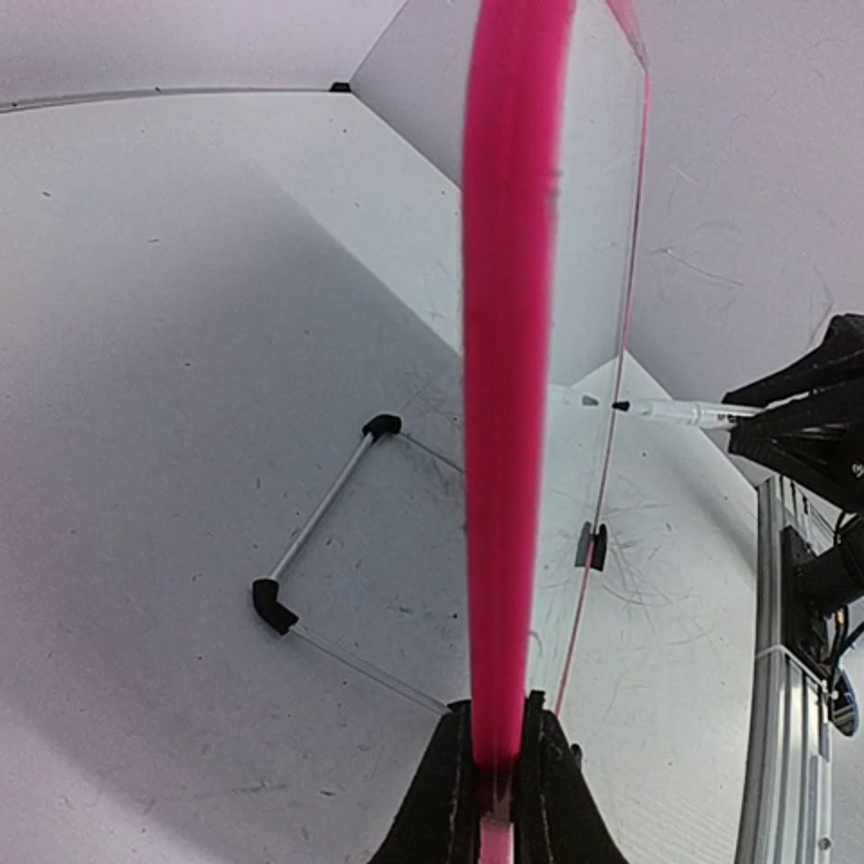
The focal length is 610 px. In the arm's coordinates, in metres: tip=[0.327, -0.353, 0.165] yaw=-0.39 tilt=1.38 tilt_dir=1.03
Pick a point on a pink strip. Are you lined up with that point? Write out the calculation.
Pink strip: pixel (521, 40)
Going straight down, the gripper lands at: (241, 831)
Gap right in the picture ~ -0.057 m, after correcting for the viewing angle (in raw pixels, the point is right of the landing spot)
Gap up in the picture ~ 0.005 m
Picture right, in the arm's axes = (cos(yaw), sin(yaw)) = (cos(-0.39), sin(-0.39)) = (0.925, -0.380)
Picture up, in the arm's axes = (-sin(yaw), cos(yaw)) = (0.380, 0.925)
Move = gap right * picture right + gap up * picture up = -0.057 * (0.925, -0.380) + 0.005 * (0.380, 0.925) = (-0.051, 0.026) m
Goal = tip + move = (0.327, -0.353) + (-0.051, 0.026) = (0.276, -0.327) m
Length of the move = sqrt((-0.051)**2 + 0.026**2) = 0.057 m
Lined up (within 0.02 m)? 0.057 >= 0.02, so no
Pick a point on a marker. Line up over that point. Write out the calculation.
Marker: pixel (708, 414)
Going straight down, the gripper lands at: (241, 831)
Gap right in the picture ~ 0.091 m
Gap up in the picture ~ 0.140 m
Picture right, in the arm's axes = (cos(yaw), sin(yaw)) = (cos(-0.39), sin(-0.39)) = (0.925, -0.380)
Picture up, in the arm's axes = (-sin(yaw), cos(yaw)) = (0.380, 0.925)
Move = gap right * picture right + gap up * picture up = 0.091 * (0.925, -0.380) + 0.140 * (0.380, 0.925) = (0.137, 0.095) m
Goal = tip + move = (0.327, -0.353) + (0.137, 0.095) = (0.464, -0.258) m
Length of the move = sqrt(0.137**2 + 0.095**2) = 0.167 m
Lined up before the move (within 0.02 m)? 0.167 >= 0.02, so no
